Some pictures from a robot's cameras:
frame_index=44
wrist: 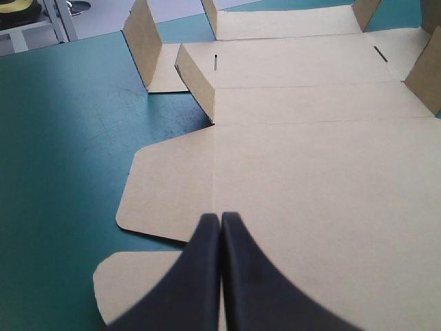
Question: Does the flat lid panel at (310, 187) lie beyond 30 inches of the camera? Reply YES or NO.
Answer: NO.

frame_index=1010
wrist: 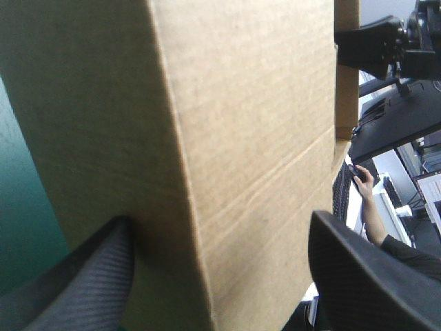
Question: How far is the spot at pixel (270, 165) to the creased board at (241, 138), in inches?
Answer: 1.0 inches.

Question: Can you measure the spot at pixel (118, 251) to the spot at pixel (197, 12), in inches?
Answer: 2.9 inches.

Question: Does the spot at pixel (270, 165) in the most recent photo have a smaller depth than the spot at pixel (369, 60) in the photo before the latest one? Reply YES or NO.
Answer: YES.

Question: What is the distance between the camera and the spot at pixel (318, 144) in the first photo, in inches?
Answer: 15.9 inches.

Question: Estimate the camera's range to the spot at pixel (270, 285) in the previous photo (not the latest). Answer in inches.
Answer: 2.9 inches.

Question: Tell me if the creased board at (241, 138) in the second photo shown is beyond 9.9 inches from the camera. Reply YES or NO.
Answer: NO.

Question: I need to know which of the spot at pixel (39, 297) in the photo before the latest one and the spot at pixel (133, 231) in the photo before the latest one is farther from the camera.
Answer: The spot at pixel (133, 231) in the photo before the latest one.

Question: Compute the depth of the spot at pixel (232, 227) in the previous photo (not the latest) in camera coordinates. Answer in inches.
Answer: 4.1 inches.

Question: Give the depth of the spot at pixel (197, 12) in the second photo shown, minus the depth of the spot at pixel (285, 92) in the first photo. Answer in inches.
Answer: -15.6 inches.

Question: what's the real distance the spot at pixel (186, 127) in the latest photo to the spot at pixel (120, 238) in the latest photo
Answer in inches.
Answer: 1.6 inches.

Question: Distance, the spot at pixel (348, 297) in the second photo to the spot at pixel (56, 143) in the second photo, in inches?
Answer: 4.5 inches.

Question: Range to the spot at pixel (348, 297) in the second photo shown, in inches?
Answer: 3.5 inches.

